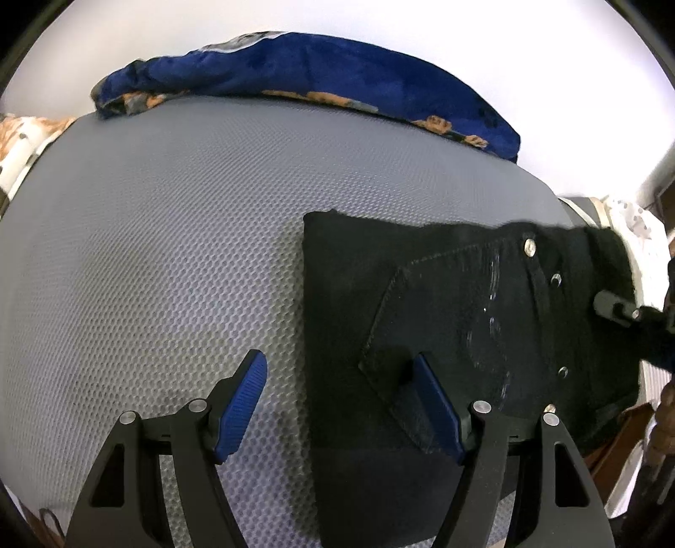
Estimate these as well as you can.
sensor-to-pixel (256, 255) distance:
19 cm
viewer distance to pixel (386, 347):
13 cm
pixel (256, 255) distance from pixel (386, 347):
12 cm
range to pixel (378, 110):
33 cm
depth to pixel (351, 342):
13 cm
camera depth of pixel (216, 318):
16 cm
